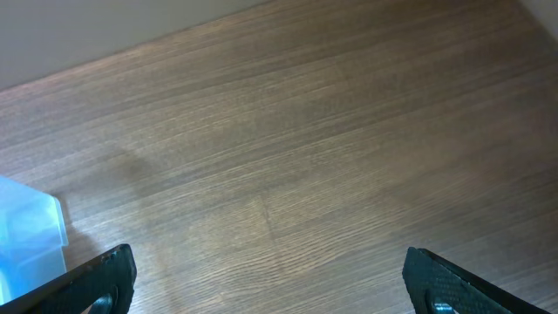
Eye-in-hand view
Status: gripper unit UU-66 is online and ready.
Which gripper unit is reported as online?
UU-66
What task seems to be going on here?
Unclear; the gripper is over a mostly empty surface
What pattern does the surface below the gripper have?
It has a brown wood-grain pattern with streaky lines.
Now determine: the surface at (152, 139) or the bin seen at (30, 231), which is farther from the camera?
surface at (152, 139)
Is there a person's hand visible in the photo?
No, none is visible
